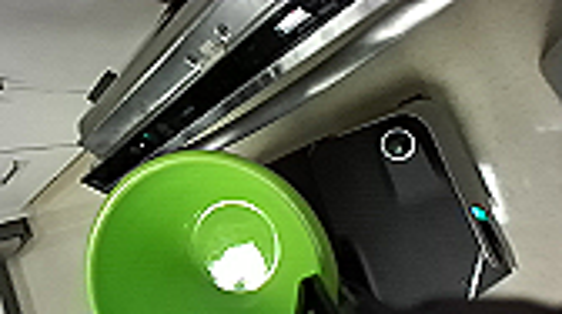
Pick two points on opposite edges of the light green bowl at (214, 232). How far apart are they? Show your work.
Physical size: about 14.1 cm
Edge pixels: (91, 232), (322, 232)
Size in the image = 322 - 91 = 231 px
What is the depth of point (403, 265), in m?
0.510
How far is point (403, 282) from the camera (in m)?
0.510
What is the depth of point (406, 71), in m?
0.738
